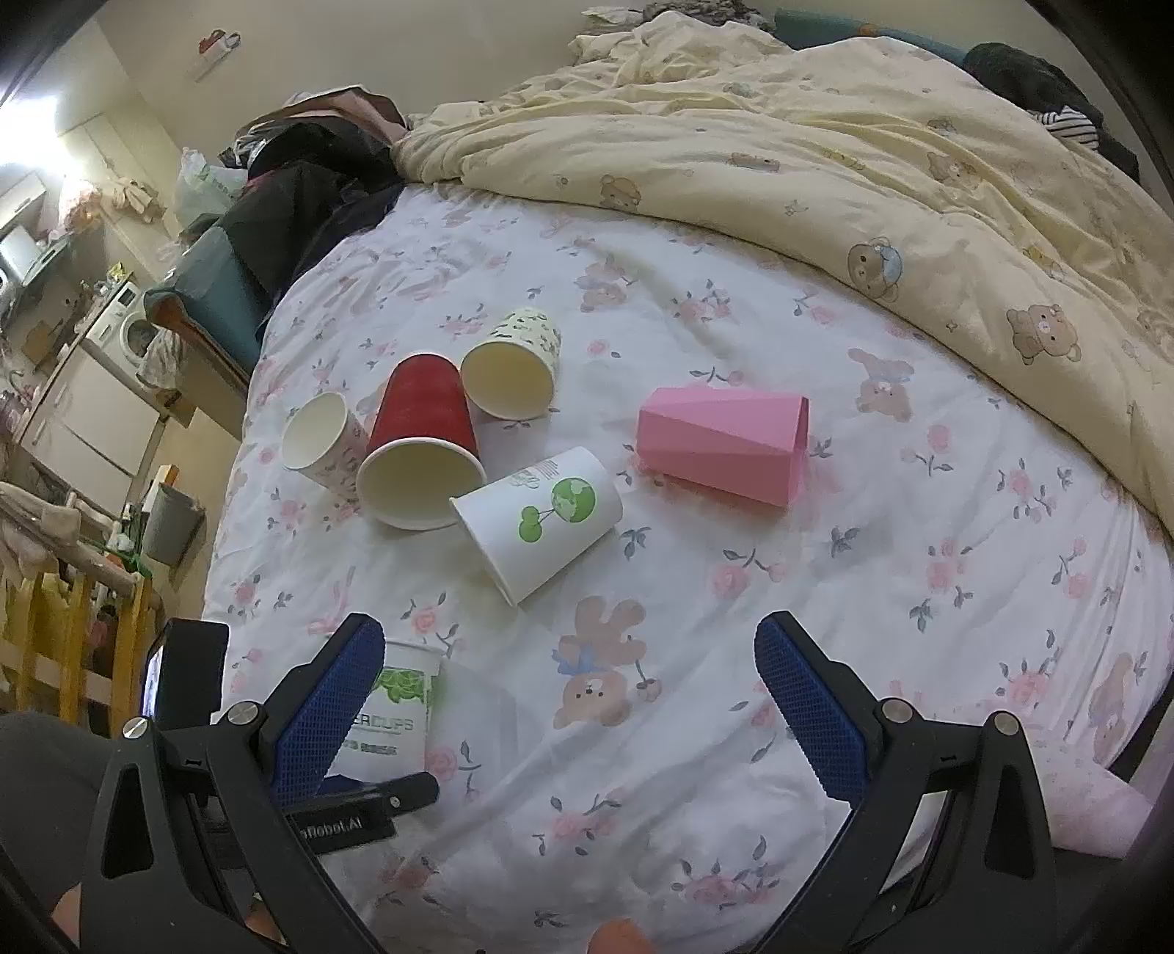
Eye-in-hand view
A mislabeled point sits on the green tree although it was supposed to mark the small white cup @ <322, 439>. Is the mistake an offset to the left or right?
Right.
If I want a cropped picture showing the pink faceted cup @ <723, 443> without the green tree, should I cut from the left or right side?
Left.
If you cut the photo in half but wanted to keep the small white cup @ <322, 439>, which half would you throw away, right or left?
Right.
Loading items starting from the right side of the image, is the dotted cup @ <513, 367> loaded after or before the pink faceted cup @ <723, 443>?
After.
